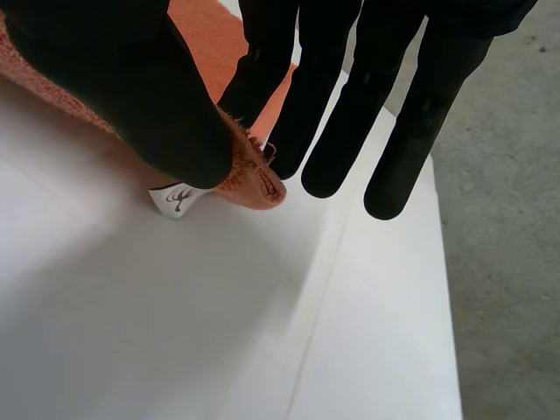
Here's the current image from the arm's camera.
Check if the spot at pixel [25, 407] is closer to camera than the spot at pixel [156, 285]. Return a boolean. True
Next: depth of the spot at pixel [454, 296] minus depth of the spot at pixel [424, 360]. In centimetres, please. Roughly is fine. 55 cm
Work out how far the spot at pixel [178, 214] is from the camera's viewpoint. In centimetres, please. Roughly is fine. 19 cm
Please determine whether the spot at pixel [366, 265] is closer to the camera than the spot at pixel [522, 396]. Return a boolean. True
